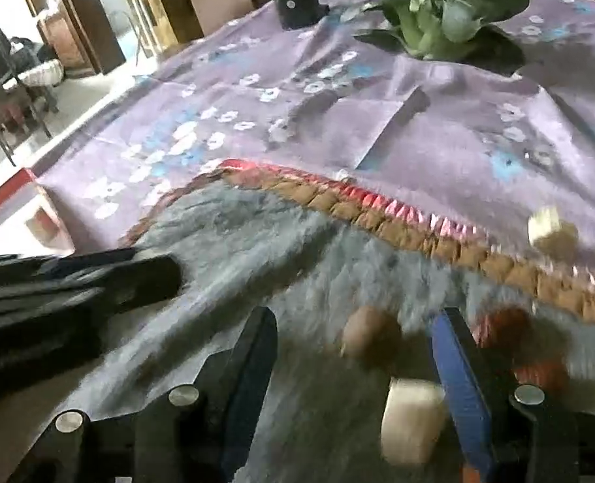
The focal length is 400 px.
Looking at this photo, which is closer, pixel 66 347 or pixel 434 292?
pixel 66 347

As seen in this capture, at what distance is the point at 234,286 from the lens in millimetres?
209

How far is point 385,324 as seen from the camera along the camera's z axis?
0.499 feet

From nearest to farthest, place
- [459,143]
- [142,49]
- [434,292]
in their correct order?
[434,292] < [459,143] < [142,49]

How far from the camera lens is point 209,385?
8.7cm

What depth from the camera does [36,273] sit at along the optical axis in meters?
0.15

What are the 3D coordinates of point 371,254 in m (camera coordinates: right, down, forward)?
(0.037, 0.007, 0.199)

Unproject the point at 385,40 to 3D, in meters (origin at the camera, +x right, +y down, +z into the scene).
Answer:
(0.088, -0.209, 0.375)

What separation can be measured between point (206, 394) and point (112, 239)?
0.782 feet

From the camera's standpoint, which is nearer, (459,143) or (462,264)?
(462,264)

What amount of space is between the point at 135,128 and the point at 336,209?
0.29m

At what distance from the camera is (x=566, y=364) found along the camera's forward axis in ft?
0.44

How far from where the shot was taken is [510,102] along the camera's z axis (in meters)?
0.26

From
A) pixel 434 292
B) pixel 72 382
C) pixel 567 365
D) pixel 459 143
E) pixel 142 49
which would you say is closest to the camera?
pixel 567 365

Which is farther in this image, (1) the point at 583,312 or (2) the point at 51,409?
(2) the point at 51,409

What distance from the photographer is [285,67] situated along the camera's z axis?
39.6cm

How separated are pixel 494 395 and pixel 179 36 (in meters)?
2.33

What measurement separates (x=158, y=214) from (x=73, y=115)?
326.8 cm

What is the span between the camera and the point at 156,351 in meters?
0.20

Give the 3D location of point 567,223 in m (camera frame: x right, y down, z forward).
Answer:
(0.124, -0.007, 0.157)

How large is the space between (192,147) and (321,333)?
22.2 cm

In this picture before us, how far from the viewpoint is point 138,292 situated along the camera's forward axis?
0.15 meters

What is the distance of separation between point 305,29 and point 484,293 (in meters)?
0.43
